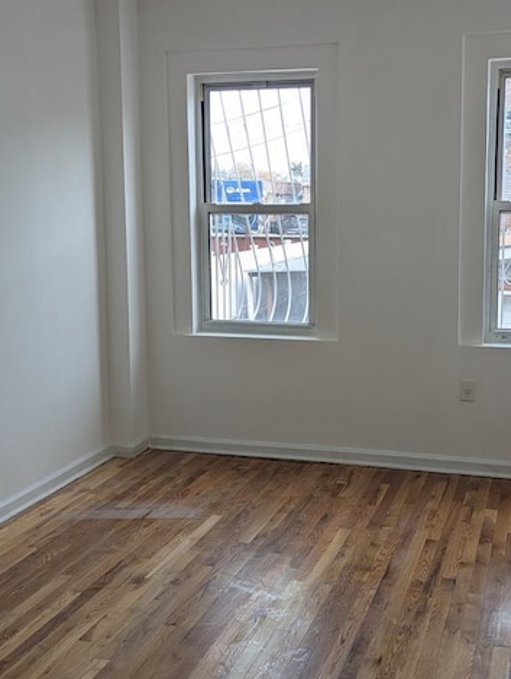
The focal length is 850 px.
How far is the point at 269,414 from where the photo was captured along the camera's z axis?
485cm

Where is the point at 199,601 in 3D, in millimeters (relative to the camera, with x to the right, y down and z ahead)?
(-202, 944, 3066)

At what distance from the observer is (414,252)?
175 inches

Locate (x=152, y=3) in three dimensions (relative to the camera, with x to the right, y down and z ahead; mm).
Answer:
(-566, -1855, 4702)

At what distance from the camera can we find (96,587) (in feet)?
10.5

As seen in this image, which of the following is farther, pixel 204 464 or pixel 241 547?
pixel 204 464

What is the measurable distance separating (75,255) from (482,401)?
2.28m

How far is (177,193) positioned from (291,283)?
2.71 ft

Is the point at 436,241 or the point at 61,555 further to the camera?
the point at 436,241

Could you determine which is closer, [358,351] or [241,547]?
[241,547]

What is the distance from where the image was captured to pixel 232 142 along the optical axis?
4.81 metres

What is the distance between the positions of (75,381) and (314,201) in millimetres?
1607

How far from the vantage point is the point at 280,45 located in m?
4.53

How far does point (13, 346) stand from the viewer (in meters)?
3.96

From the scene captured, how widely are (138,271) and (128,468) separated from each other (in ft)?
3.66

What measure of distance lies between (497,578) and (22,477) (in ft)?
7.28

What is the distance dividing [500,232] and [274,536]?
1982mm

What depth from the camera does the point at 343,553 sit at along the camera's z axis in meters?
3.49

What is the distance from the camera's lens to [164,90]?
477 centimetres

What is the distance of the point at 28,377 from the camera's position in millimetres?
4079

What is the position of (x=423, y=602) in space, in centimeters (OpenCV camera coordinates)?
(60, 95, 303)
